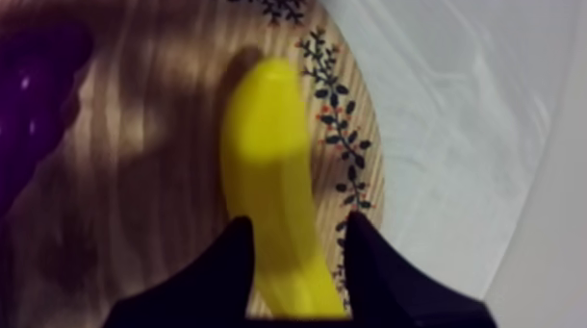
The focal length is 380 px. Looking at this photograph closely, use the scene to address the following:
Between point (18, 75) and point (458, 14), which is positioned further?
point (458, 14)

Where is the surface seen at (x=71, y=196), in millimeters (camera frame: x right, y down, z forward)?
(-91, 13, 133)

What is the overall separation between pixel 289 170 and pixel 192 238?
5.5cm

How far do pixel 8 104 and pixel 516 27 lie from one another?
13.75 inches

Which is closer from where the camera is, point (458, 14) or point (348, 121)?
point (348, 121)

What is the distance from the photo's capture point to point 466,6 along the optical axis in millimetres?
228

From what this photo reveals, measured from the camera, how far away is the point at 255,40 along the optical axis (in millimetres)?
156

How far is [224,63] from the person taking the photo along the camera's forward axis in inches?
5.99

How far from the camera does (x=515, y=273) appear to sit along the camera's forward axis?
352 mm

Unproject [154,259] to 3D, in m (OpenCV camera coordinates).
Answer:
(-0.063, 0.043, 0.157)

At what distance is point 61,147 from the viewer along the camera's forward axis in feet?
0.417

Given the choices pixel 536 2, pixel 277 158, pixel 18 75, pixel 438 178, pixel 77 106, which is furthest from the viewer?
pixel 536 2

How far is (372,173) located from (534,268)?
11.13 inches

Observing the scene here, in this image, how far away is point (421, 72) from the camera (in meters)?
0.217

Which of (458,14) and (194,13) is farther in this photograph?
(458,14)

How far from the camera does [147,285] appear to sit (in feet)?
0.517

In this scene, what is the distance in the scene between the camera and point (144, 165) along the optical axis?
14.7 centimetres

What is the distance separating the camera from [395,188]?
8.96 inches

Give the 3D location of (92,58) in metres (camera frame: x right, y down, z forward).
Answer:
(-0.078, -0.040, 0.125)

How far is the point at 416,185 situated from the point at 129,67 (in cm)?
18.6

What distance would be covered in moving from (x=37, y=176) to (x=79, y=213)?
0.024 m

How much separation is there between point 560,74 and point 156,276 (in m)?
0.447

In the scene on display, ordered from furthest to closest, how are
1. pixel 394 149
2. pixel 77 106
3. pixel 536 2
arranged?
pixel 536 2
pixel 394 149
pixel 77 106
